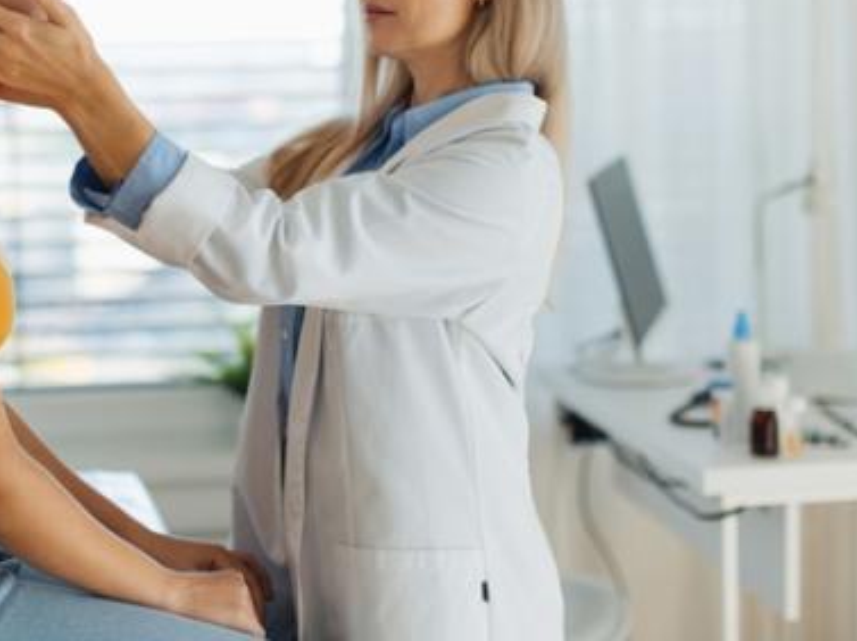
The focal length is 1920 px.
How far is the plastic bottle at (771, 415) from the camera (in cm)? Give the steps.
Edges: (773, 374), (764, 458)
Real span ≈ 13.0 cm
Span in the image = √((773 - 764)² + (458 - 374)²) = 84 px
Depth = focal length · real span / span in the image = 1920 · 13.0 / 84 = 297.1 cm
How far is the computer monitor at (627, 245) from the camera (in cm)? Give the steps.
Edges: (593, 173), (641, 353)
Real span ≈ 32.7 cm
Span in the image = √((641 - 593)² + (353 - 173)²) = 186 px
Depth = focal length · real span / span in the image = 1920 · 32.7 / 186 = 337.5 cm
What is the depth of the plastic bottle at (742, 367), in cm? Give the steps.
Edges: (746, 312), (737, 440)
Real span ≈ 20.2 cm
Span in the image = √((746 - 737)² + (440 - 312)²) = 128 px
Depth = focal length · real span / span in the image = 1920 · 20.2 / 128 = 303.0 cm
